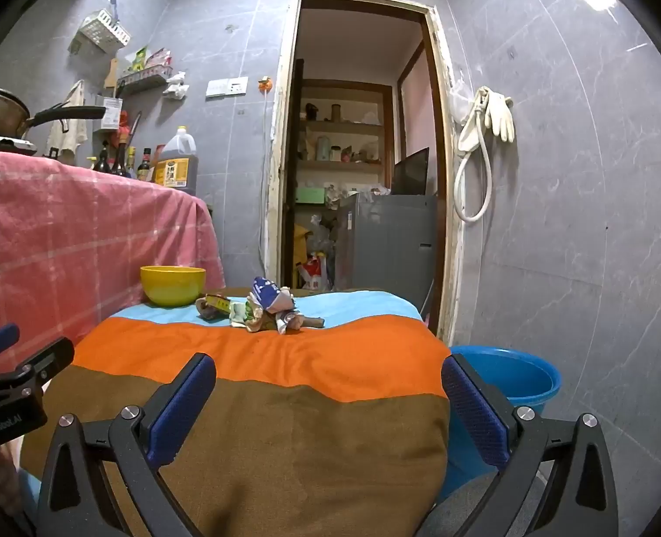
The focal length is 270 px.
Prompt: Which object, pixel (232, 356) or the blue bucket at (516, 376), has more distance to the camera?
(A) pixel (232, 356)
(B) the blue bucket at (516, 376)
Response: B

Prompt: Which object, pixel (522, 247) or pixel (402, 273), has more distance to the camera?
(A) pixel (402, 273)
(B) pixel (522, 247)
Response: A

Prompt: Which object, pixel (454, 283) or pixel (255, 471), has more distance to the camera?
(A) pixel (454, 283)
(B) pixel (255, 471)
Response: A

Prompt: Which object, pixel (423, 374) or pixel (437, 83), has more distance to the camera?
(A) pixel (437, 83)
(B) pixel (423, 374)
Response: A

